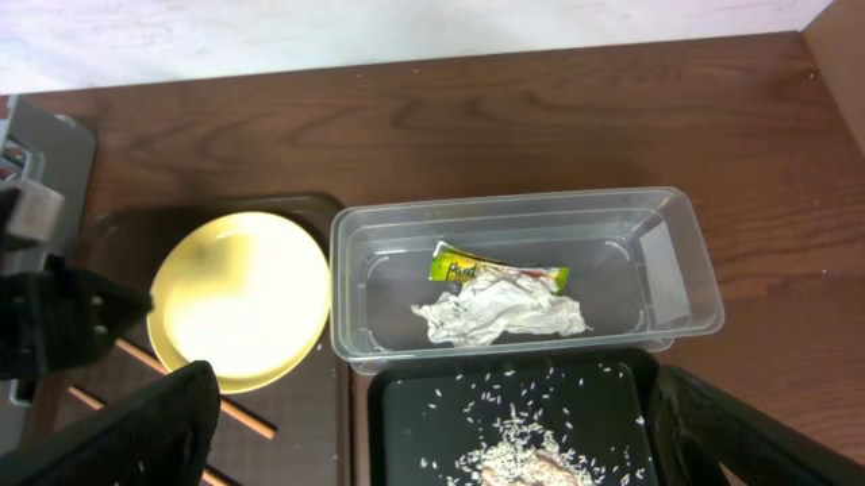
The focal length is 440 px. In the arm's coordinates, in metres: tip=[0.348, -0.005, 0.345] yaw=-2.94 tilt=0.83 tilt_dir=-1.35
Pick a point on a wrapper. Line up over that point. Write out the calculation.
Wrapper: at (465, 267)
Where the gripper would land: (437, 419)
Error right in the image: about 0.029 m
Error up in the image: about 0.145 m
Image right, in the arm's axes = (cos(yaw), sin(yaw)) = (cos(-2.94), sin(-2.94)) = (-0.980, -0.200)
Image up, in the arm's axes = (-sin(yaw), cos(yaw)) = (0.200, -0.980)
Move = error right * image right + error up * image up = 0.029 * (-0.980, -0.200) + 0.145 * (0.200, -0.980) = (0.001, -0.148) m
New position = tip + move = (0.348, -0.005) + (0.001, -0.148) = (0.349, -0.153) m
Length of the move = sqrt(0.001^2 + (-0.148)^2) = 0.148 m
Lined up already (within 0.02 m)? 0.148 >= 0.02, so no
